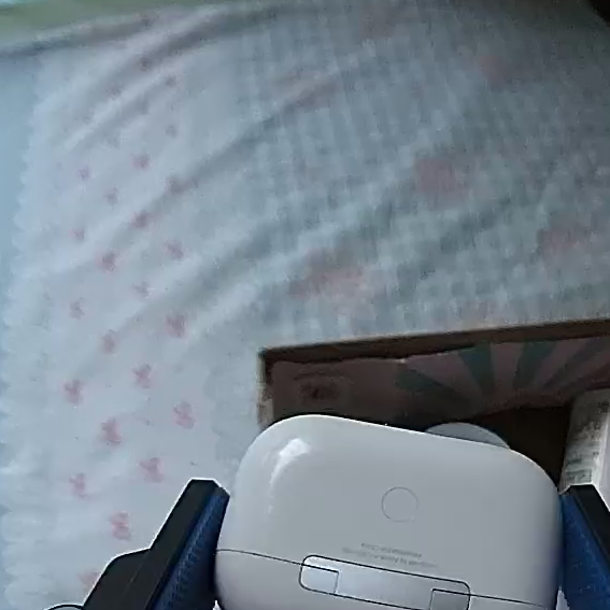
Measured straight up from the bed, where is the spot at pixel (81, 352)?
Its height is 0 cm.
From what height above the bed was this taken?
It's 37 cm up.
